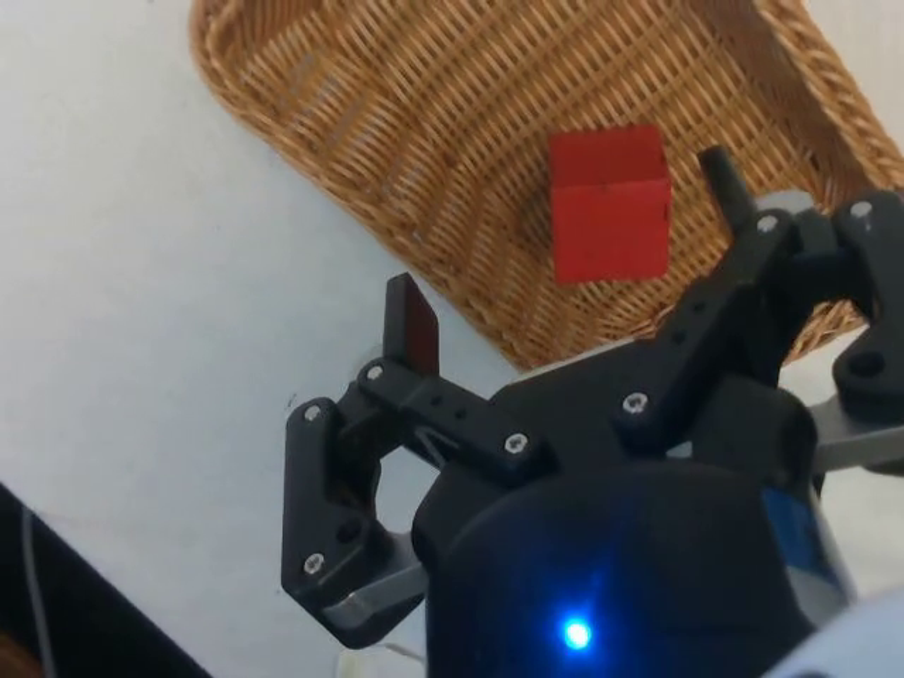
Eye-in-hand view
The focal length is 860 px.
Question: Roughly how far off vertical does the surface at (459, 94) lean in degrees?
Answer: 87°

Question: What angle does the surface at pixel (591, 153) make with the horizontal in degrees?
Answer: 88°

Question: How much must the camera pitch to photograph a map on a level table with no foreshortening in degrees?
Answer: 40°

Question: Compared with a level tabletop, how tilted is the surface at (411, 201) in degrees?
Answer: 65°

